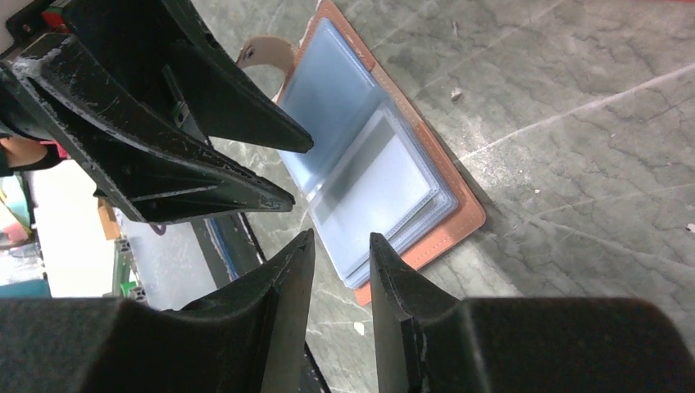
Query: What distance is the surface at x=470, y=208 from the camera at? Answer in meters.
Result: The camera is 0.161 meters from the surface at x=470, y=208.
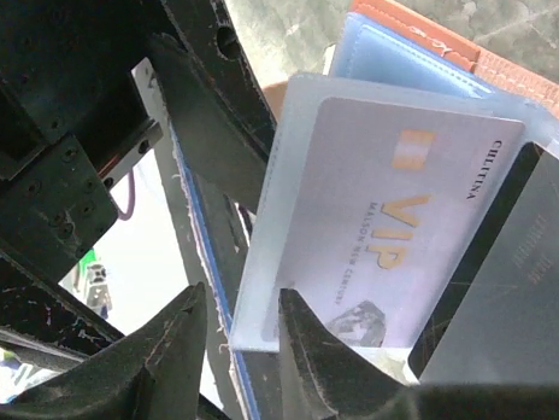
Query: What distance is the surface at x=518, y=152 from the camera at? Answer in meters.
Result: The camera is 0.132 meters from the surface at x=518, y=152.
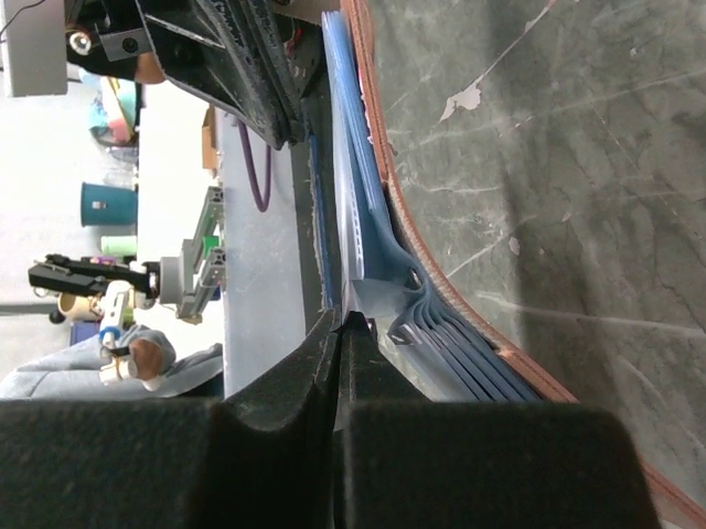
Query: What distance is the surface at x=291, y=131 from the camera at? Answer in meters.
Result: The camera is 0.162 meters from the surface at x=291, y=131.
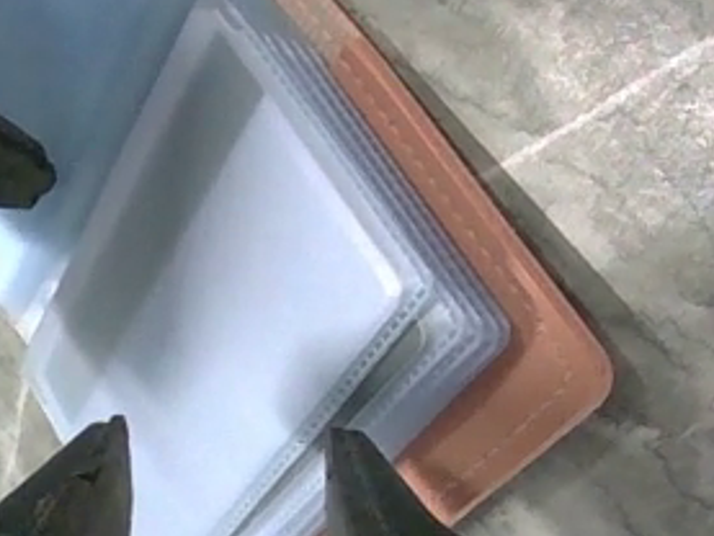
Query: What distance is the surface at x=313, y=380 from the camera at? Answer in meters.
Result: The camera is 0.156 meters from the surface at x=313, y=380.
